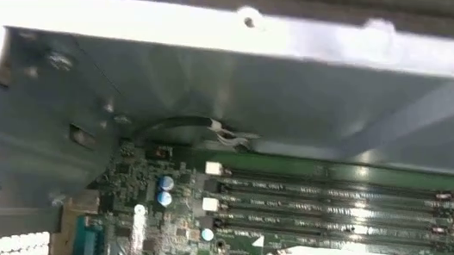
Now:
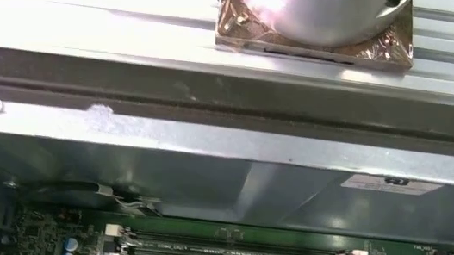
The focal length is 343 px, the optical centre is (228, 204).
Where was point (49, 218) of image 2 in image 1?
[139, 155]
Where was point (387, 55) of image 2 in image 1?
out of view
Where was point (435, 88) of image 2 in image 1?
out of view
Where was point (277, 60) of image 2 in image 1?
out of view
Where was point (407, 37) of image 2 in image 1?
out of view
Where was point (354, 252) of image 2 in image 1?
out of view
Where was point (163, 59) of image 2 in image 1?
out of view
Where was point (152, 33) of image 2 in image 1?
out of view
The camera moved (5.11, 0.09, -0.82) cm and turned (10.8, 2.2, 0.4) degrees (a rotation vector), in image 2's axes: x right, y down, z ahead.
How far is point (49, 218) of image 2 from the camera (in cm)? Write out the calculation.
Match in image 1: (139, 155)
Lens distortion: small
Without the rotation = (139, 155) rotated by (-10.8, -2.2, -0.4) degrees = (126, 220)
Shift in x = 126 - 49 = 77 px
Pixels from centre = 126 - 228 = -102 px
Depth = (focal length * move right - pixels from centre * move ahead) / shift = (343 * 5.11 - (-102) * (-0.82)) / 77 = (1752.73 - 83.64) / 77 = 1669.09 / 77 = 21.7 cm
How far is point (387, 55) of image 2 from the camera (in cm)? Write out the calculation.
Match in image 1: out of view, so can't triangulate
Depth ~ 26.9 cm
